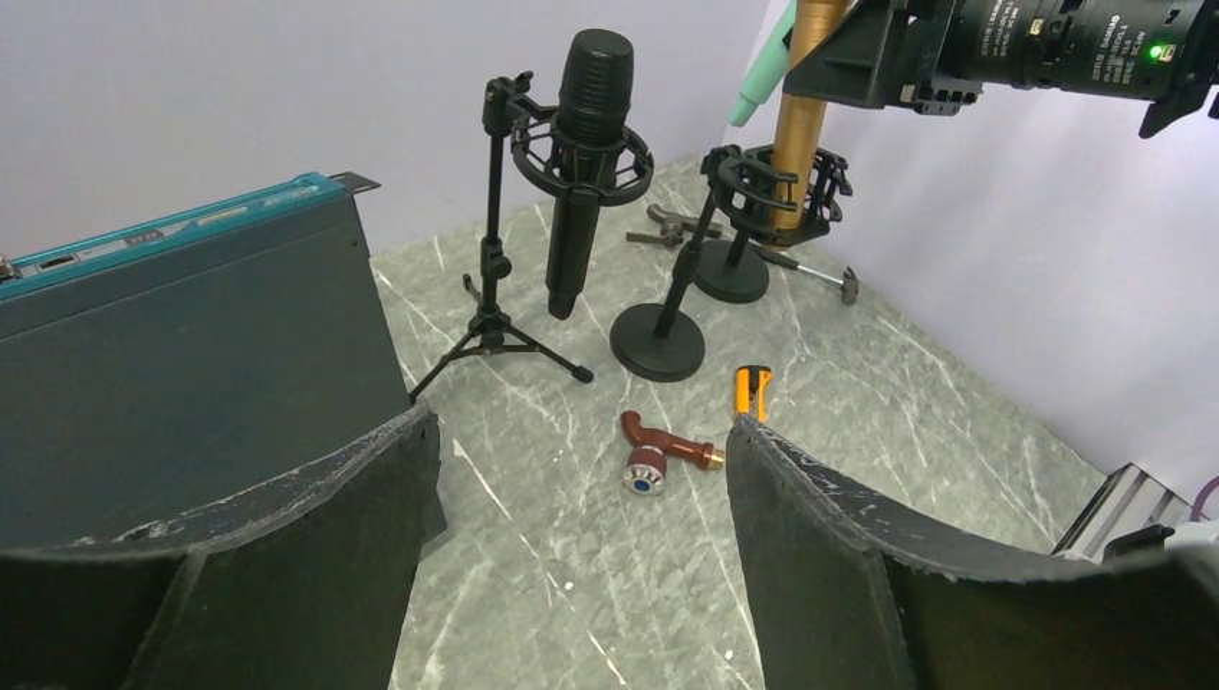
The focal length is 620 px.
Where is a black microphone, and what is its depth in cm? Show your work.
Location: (590, 132)
Opposite edges: (555, 172), (615, 176)
Span in pixels = sqrt((615 - 555)^2 + (176 - 172)^2) = 60 px
True span: about 4.0 cm
Depth = focal length * true span / span in pixels = 620 * 4.0 / 60 = 41.3 cm
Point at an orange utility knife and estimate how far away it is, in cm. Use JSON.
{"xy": [751, 374], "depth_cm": 69.1}
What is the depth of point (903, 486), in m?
0.651
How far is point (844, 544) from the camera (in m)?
0.076
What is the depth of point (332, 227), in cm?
34.9
